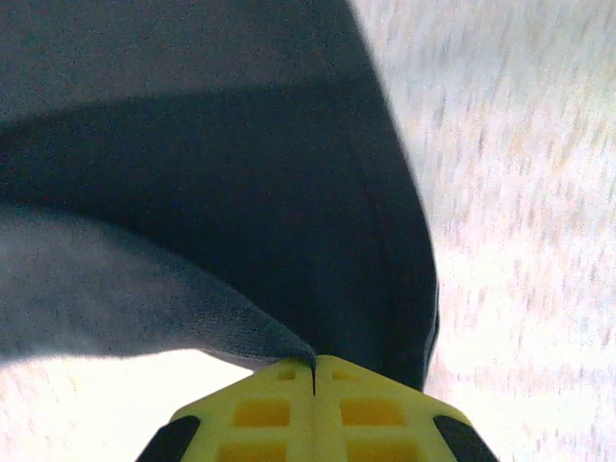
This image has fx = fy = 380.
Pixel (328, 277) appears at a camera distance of 20 centimeters.
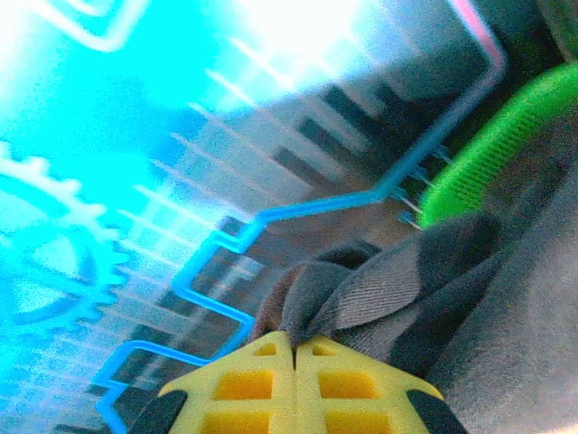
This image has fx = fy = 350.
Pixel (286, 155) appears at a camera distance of 41 centimeters.
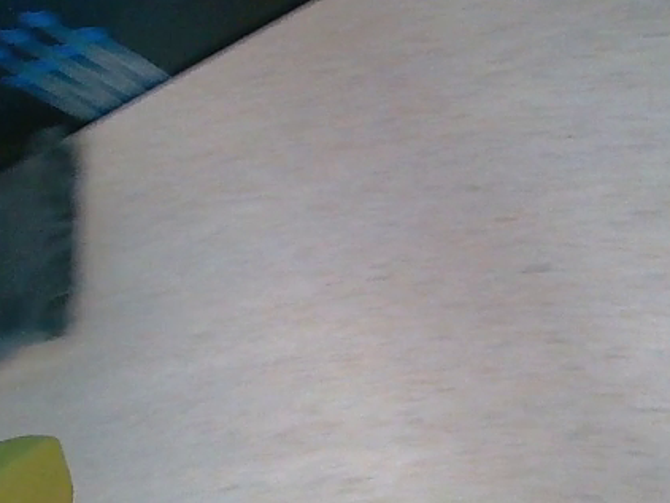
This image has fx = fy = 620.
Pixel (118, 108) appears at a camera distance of 67 centimeters.
